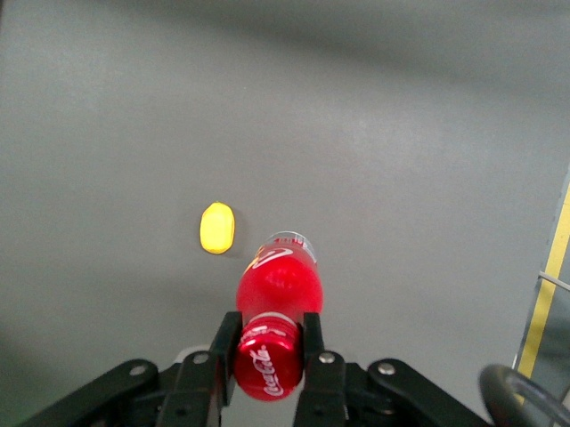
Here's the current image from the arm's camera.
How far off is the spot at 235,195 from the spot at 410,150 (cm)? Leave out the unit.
29.1
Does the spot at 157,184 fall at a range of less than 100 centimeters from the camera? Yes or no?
Yes.
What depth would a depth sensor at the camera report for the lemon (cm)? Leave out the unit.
52.2
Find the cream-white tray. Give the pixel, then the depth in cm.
Not in frame.
